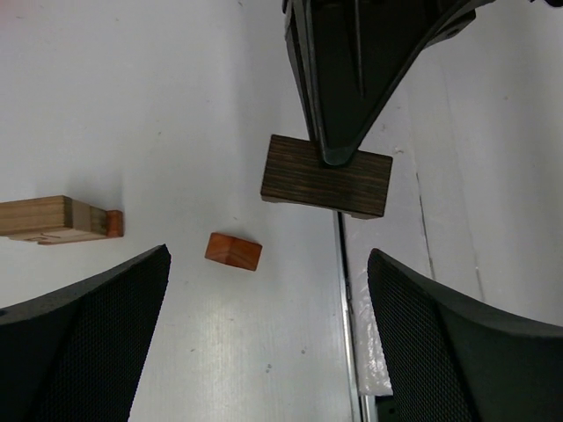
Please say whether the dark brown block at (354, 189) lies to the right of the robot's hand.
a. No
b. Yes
b. Yes
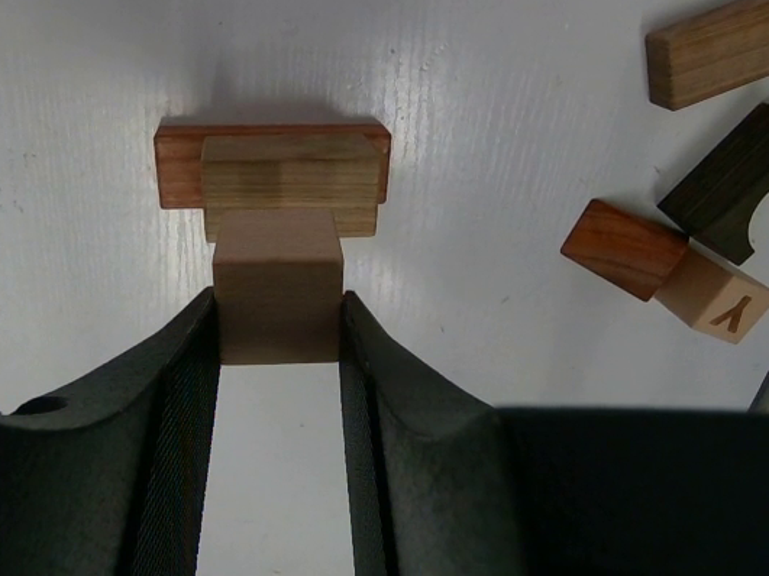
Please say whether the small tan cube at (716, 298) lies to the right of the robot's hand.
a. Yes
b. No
a. Yes
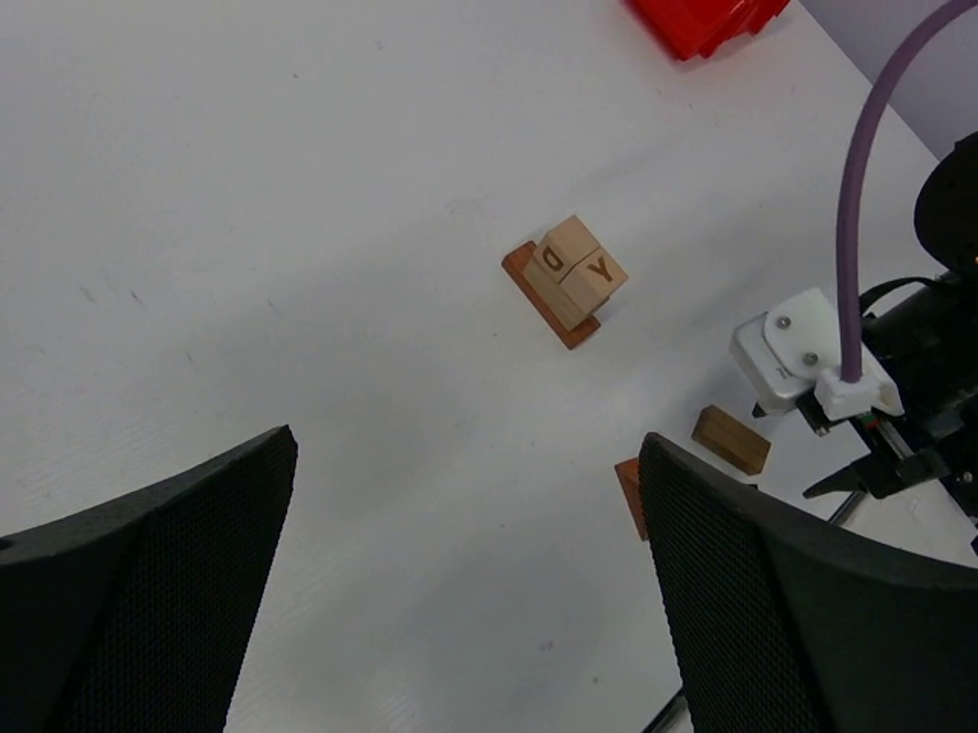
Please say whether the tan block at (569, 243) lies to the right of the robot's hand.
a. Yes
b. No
a. Yes
